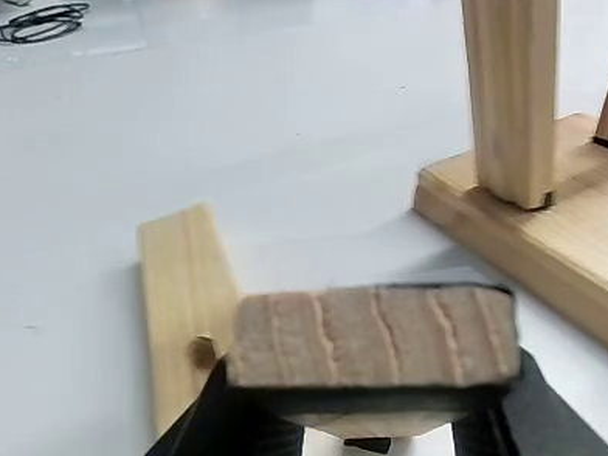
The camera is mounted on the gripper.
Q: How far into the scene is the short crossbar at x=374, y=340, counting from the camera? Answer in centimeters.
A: About 5.4 centimeters.
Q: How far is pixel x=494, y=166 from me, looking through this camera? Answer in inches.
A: About 8.6 inches.
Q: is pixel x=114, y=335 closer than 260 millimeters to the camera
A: Yes.
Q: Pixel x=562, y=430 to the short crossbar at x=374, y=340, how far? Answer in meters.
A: About 0.029 meters.
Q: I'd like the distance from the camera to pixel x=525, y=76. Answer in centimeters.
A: About 18.4 centimeters.
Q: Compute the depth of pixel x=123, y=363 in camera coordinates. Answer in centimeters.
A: About 18.3 centimeters.
